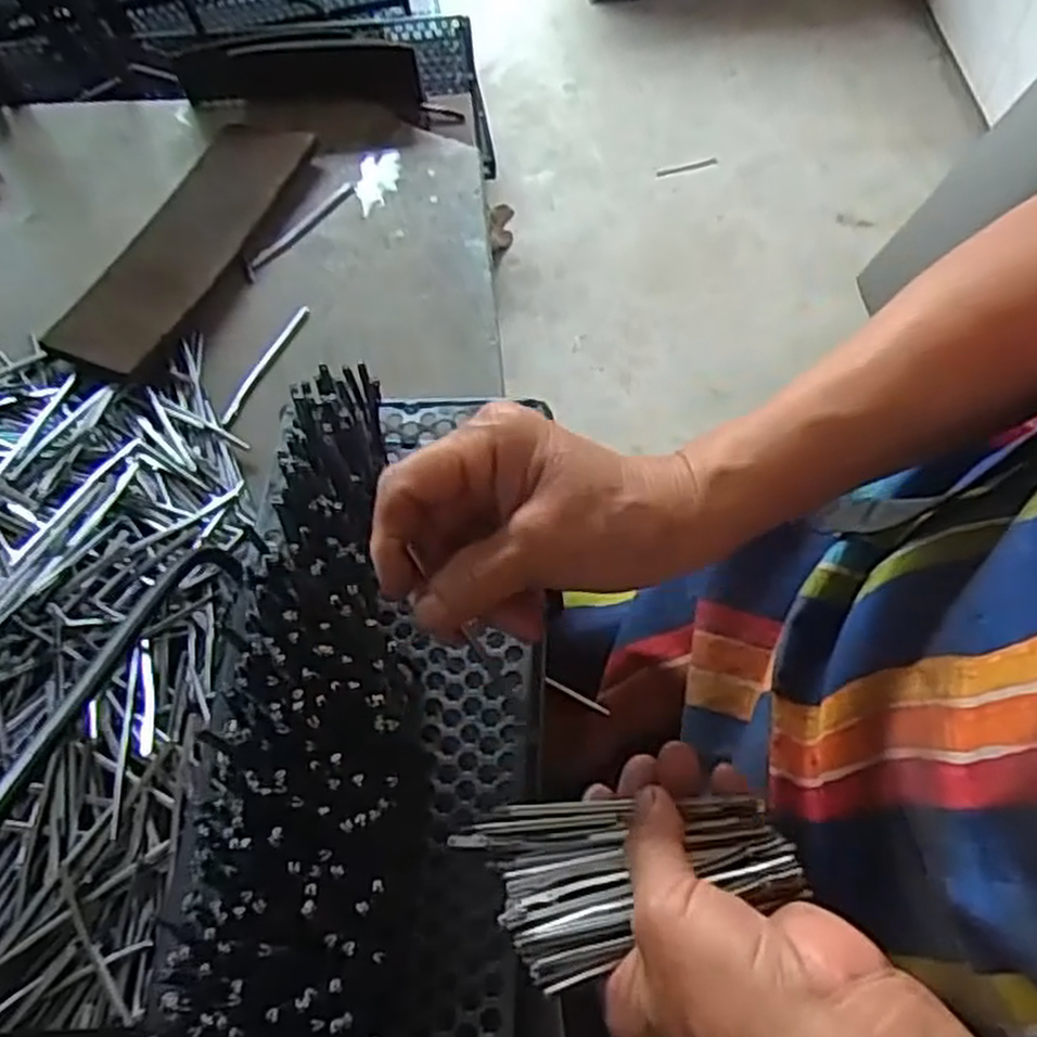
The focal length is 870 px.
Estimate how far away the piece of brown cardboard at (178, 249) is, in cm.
62.5
